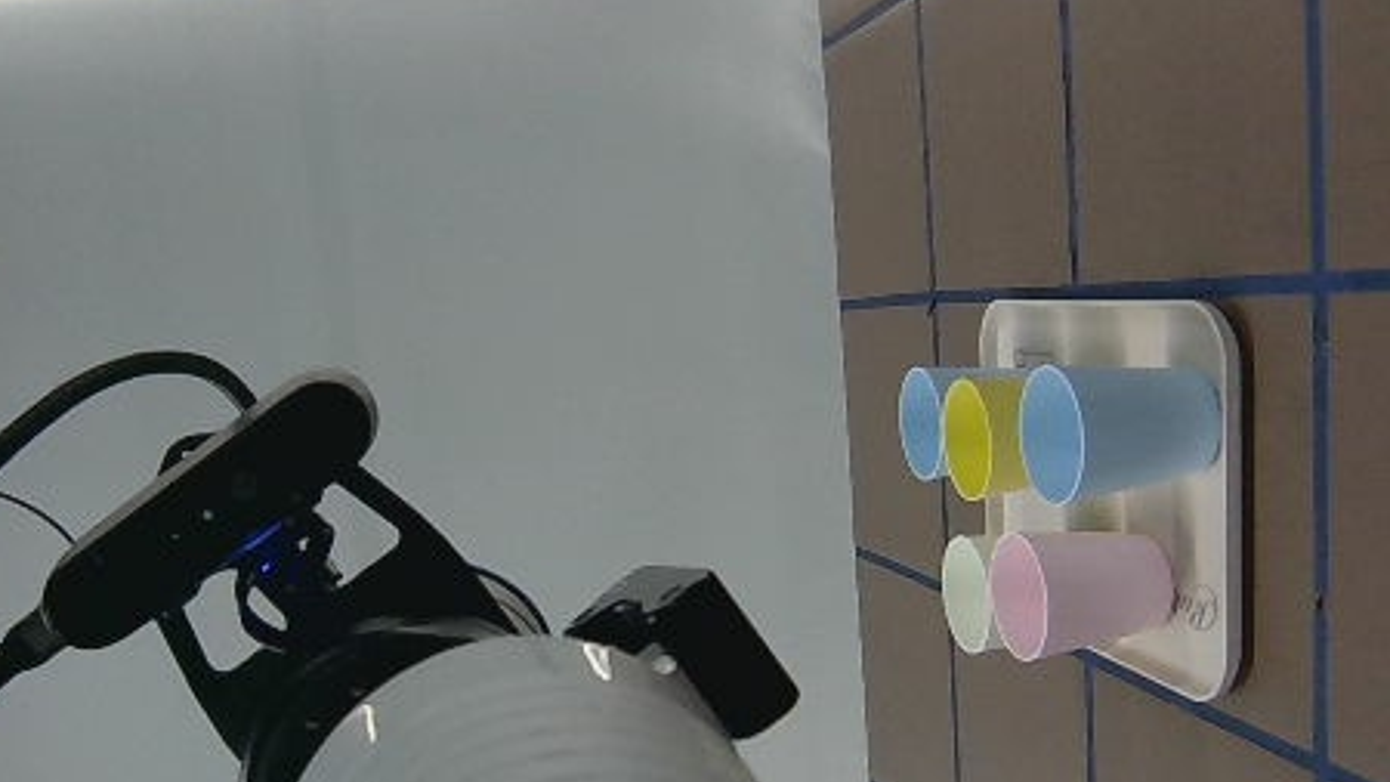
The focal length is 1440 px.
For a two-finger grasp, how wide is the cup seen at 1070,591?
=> 6.6 centimetres wide.
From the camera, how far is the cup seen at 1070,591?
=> 81.2 centimetres from the camera.
